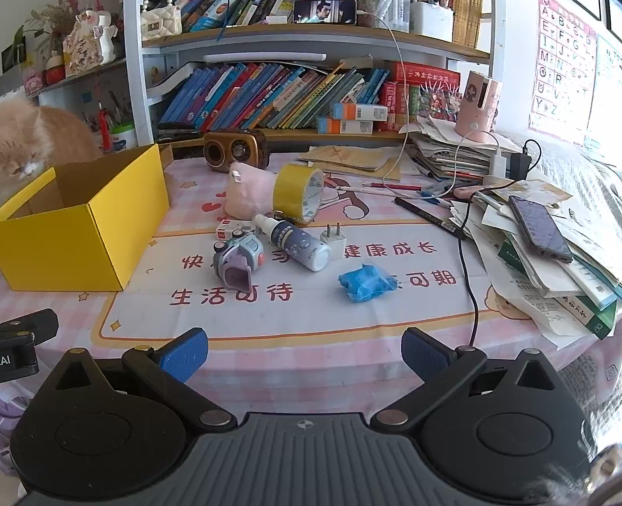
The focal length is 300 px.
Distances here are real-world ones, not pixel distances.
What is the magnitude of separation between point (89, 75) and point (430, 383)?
1.10m

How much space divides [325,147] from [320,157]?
8.5 centimetres

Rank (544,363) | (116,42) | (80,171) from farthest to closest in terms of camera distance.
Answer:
1. (116,42)
2. (80,171)
3. (544,363)

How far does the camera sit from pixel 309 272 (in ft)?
1.14

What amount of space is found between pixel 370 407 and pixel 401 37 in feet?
2.48

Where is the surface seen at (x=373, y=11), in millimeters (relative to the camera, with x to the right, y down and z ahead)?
(150, -561, 519)

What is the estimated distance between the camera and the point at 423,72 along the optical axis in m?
0.70

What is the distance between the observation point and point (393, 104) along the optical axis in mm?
753

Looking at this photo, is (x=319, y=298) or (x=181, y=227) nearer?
(x=319, y=298)

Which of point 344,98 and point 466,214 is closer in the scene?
point 466,214

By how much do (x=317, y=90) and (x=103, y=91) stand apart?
77.9cm

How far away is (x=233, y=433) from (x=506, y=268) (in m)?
0.40

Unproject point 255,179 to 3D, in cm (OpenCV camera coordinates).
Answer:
(-7.6, -10.1, 39.9)

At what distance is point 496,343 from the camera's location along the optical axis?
10.13 inches

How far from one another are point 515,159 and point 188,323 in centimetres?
68.5

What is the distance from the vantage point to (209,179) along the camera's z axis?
571mm

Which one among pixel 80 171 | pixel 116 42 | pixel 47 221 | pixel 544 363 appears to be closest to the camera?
pixel 544 363

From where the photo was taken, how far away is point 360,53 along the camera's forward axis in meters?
0.74

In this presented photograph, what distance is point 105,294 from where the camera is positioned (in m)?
0.30

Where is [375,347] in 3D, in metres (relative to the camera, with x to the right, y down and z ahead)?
(0.059, 0.086, 0.262)

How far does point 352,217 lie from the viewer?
1.492ft

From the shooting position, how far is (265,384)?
247 mm
